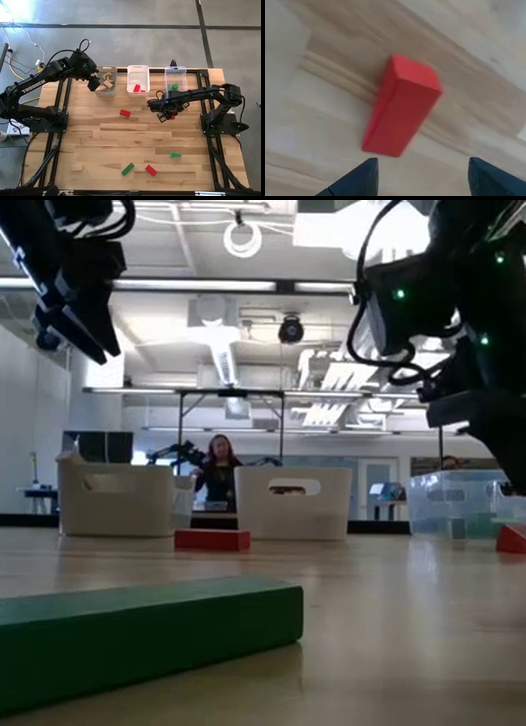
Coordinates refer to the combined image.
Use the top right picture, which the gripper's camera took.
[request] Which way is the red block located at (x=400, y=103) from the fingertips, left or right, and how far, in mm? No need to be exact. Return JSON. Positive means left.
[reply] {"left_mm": 13}
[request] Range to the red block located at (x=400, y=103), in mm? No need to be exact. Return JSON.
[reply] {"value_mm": 141}
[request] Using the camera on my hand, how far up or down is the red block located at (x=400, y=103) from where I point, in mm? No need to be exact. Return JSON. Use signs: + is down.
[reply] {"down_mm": -19}
